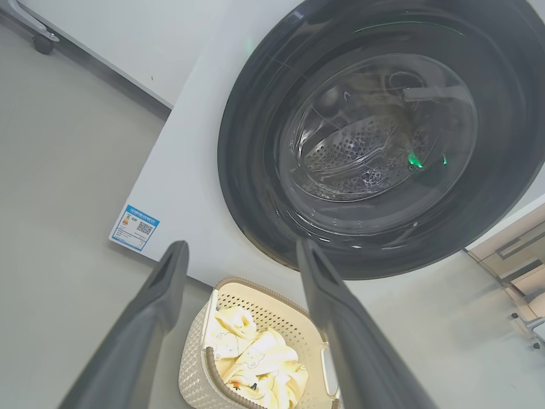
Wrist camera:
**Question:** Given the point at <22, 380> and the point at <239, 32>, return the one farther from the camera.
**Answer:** The point at <22, 380>.

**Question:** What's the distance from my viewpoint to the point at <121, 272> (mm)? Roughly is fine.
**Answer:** 496 mm.

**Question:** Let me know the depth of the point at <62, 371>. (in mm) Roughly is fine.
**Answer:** 354 mm.

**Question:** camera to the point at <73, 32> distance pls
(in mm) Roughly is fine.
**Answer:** 731 mm.

